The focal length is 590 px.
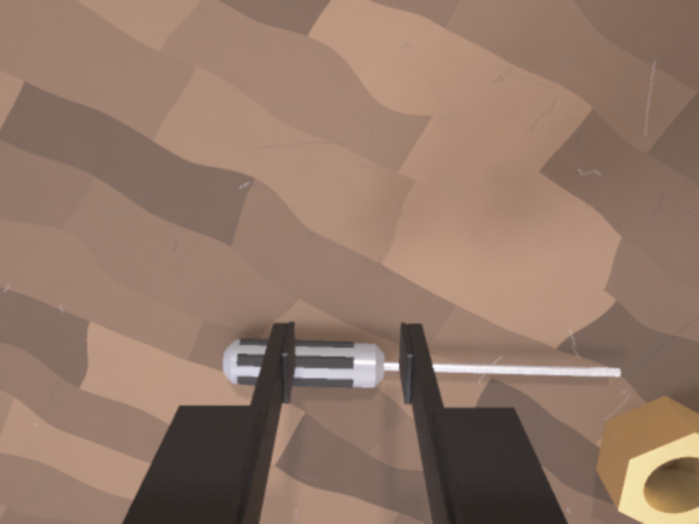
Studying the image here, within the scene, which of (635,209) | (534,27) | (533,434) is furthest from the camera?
(533,434)

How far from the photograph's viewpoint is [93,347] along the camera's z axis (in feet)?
0.664

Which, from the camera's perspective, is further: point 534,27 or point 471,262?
point 471,262

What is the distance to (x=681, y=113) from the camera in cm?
17.1

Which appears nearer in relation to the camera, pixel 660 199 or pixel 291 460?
pixel 660 199

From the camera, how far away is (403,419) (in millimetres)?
214

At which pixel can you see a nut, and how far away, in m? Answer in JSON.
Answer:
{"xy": [643, 450], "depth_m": 0.195}

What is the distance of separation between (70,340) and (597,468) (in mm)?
196

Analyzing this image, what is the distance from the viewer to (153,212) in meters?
0.183

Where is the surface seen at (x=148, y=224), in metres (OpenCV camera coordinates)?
(-0.063, -0.012, 0.185)

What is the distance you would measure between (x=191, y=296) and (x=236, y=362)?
1.07 inches

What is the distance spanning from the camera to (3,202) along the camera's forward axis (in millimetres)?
182

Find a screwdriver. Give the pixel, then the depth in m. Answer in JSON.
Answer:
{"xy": [361, 365], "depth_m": 0.189}

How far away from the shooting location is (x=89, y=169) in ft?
0.585

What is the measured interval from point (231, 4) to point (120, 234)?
7.8cm

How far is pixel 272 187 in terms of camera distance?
0.592 ft

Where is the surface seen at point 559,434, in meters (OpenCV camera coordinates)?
(0.077, 0.063, 0.216)

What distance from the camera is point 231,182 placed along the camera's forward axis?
180 millimetres

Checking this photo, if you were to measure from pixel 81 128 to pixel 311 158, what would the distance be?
2.70 inches
